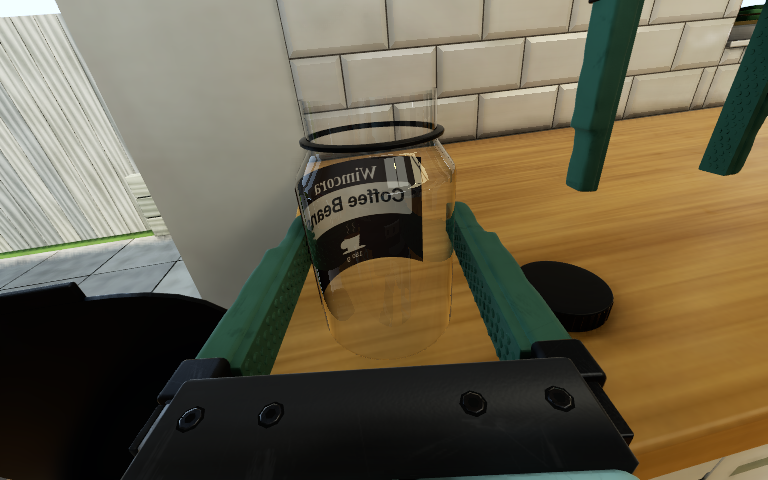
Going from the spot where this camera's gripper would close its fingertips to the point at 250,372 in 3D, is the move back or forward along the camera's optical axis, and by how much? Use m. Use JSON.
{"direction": "back", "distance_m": 0.085}

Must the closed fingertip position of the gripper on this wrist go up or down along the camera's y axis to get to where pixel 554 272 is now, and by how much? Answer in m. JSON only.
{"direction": "down", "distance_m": 0.034}

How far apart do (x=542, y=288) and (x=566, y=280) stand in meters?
0.021

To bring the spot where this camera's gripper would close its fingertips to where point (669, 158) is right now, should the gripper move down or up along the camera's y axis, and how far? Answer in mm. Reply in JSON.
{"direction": "up", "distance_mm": 117}

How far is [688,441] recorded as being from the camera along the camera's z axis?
0.135m

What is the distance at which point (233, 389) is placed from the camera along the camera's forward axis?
60 mm

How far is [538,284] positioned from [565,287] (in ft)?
0.055

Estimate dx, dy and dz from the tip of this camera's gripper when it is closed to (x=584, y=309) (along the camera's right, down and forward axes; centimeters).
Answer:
(12.6, 5.4, 1.7)

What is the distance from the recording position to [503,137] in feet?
2.336

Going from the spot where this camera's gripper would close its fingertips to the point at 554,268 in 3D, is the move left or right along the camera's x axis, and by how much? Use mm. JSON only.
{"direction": "right", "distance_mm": 130}

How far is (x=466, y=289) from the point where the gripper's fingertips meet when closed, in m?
0.107

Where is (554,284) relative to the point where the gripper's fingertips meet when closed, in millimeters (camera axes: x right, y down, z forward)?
(121, 42, 40)

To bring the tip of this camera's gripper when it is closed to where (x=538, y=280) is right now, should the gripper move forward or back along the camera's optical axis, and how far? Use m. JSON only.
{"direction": "forward", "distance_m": 0.046}

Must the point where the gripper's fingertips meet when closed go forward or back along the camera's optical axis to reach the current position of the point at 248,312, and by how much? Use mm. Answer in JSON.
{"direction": "back", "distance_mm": 73}

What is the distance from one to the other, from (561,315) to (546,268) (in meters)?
0.048

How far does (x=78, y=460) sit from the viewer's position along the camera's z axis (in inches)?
12.64

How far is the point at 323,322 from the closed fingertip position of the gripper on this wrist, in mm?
97

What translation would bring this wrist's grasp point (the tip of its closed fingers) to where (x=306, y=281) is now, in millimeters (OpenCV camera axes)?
(-68, 47, 97)

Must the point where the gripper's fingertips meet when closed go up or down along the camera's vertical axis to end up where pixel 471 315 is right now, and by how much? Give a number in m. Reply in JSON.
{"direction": "down", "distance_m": 0.064}

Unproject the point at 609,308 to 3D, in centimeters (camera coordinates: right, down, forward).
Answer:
(14.1, 4.3, 18.6)
